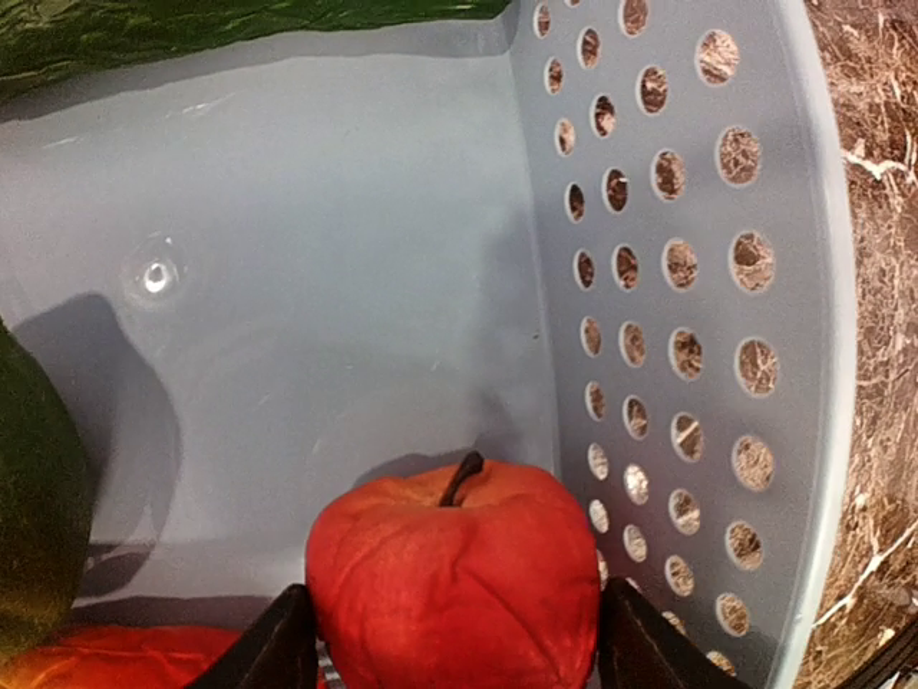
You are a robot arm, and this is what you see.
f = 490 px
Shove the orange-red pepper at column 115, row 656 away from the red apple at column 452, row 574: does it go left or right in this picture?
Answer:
left
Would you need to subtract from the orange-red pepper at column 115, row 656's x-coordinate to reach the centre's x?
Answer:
no
